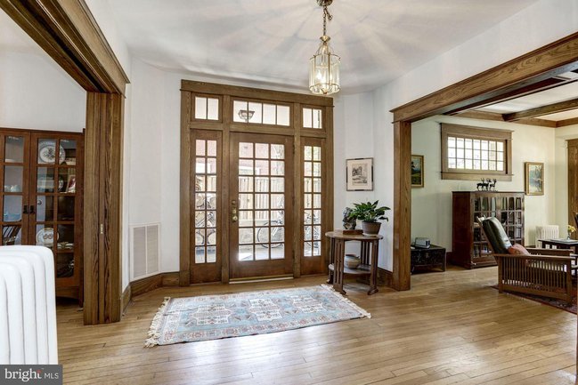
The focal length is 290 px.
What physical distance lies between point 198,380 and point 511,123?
722 centimetres

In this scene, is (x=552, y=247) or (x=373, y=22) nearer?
(x=373, y=22)

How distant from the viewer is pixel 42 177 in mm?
3113

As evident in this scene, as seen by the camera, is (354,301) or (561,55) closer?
(561,55)

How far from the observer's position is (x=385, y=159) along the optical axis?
168 inches

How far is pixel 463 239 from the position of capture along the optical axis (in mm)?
5273

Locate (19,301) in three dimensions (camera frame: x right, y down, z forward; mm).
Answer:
(-1136, 461, 1221)

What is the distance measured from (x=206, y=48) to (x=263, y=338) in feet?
10.2

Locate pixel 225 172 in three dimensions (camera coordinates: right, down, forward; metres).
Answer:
(-0.90, -0.28, 4.14)

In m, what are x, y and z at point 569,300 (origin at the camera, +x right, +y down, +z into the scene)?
(3.32, 1.29, 3.43)

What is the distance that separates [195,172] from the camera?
4059 millimetres

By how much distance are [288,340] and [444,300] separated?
2.17 m

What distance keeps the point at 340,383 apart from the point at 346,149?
344 cm

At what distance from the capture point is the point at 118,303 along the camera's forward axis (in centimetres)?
289

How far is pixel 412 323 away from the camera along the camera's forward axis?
290 centimetres

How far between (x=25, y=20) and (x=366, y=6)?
2382 millimetres

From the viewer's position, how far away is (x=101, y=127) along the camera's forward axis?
2.83 meters

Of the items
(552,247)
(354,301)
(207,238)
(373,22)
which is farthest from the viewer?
(552,247)

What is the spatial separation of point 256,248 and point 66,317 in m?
2.28

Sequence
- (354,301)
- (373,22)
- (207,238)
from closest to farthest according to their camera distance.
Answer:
(373,22) → (354,301) → (207,238)

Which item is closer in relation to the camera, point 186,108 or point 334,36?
point 334,36

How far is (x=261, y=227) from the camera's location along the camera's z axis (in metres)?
4.33

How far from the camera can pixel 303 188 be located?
450cm
